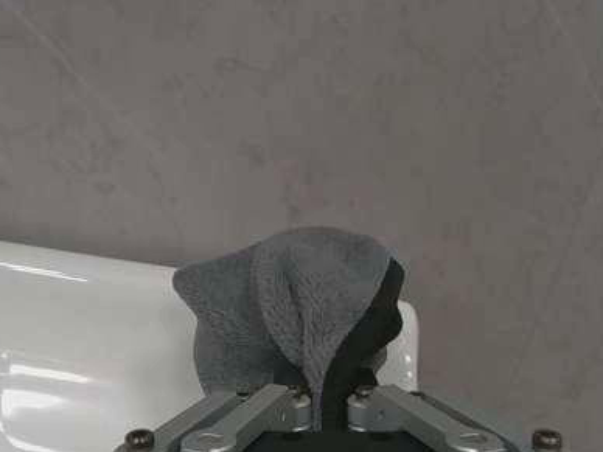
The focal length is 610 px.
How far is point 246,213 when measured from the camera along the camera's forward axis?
12.80 inches

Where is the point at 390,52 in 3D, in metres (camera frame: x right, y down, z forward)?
(0.043, -0.084, 0.293)

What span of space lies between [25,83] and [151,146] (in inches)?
2.61

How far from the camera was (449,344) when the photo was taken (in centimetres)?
36.8

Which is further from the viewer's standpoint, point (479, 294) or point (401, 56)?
point (479, 294)

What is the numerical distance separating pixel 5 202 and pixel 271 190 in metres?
0.14

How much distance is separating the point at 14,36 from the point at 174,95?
0.08m

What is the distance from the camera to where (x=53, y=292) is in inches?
11.98

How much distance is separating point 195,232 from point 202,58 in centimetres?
9.3

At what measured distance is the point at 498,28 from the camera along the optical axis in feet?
0.96

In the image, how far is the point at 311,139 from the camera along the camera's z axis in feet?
1.02

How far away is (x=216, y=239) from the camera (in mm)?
331

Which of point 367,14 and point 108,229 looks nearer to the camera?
point 367,14

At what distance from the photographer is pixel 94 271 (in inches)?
12.17

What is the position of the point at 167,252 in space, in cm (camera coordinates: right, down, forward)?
(-7.4, 1.5, 33.2)

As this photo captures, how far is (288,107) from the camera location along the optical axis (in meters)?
0.30

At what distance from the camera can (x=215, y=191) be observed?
0.32 meters

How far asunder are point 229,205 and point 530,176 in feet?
0.53

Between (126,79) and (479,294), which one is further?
(479,294)

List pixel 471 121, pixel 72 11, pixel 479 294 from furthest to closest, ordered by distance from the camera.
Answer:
1. pixel 479 294
2. pixel 471 121
3. pixel 72 11

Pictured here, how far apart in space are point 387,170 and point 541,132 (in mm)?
81

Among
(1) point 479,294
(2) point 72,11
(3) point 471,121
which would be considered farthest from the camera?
(1) point 479,294

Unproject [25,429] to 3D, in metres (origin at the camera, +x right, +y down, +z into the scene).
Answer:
(-0.134, 0.099, 0.288)
